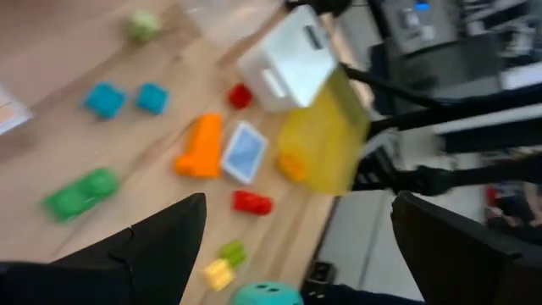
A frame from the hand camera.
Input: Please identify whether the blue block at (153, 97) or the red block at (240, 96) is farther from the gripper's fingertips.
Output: The red block
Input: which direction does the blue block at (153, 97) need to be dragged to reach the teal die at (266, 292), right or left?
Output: Right
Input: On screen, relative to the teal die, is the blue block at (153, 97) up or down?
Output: Up
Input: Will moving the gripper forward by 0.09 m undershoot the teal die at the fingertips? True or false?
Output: True
